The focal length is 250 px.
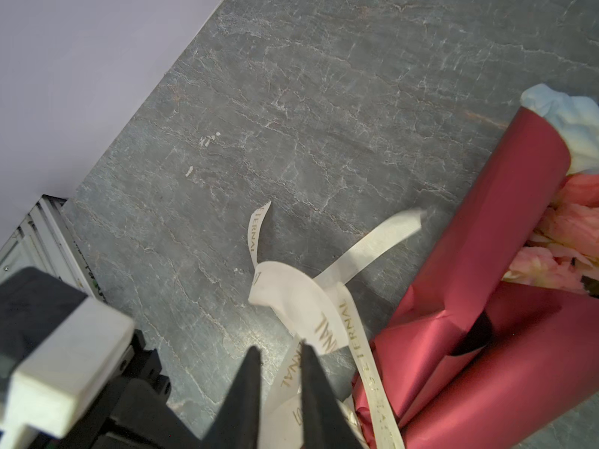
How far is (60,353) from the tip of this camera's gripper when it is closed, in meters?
0.07

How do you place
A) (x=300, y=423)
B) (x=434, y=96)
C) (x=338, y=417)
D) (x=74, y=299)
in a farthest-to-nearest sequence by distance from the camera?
(x=434, y=96)
(x=300, y=423)
(x=74, y=299)
(x=338, y=417)

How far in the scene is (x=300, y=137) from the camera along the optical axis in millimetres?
336

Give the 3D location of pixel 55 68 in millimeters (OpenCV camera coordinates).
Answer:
(-363, -218, 340)

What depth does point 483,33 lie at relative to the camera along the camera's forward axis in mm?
302

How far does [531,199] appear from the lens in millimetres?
199

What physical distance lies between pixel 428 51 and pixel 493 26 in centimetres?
6.9

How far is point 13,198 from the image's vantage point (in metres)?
0.41

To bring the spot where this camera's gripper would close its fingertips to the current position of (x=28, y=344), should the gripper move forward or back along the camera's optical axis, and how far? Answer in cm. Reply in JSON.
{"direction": "back", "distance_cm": 2.2}

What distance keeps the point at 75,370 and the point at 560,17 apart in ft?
1.58

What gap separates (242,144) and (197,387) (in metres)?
0.31

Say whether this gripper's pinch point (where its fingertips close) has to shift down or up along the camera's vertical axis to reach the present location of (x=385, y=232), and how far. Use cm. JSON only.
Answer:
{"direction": "up", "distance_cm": 4.0}

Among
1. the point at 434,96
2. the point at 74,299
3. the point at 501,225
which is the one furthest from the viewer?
the point at 434,96

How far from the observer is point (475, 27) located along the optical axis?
11.99 inches

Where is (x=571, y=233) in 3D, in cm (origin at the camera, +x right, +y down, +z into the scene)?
(20.7, 0.6, 21.0)

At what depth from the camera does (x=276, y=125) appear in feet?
1.14

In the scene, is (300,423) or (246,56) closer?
(300,423)

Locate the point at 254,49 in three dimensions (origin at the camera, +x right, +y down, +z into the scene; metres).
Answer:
(-0.069, -0.252, 0.373)

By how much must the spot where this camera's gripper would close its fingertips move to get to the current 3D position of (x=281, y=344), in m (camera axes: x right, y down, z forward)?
(-0.014, 0.087, 0.211)

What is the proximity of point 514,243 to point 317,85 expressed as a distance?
0.27 meters

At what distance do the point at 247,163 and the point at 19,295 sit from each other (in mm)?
290

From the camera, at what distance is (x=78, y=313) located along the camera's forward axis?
0.09 m

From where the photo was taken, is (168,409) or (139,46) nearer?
(168,409)

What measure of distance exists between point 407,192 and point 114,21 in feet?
1.58

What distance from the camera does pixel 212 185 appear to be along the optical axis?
14.09 inches

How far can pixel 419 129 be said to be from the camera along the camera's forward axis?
30.4cm

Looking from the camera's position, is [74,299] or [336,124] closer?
[74,299]
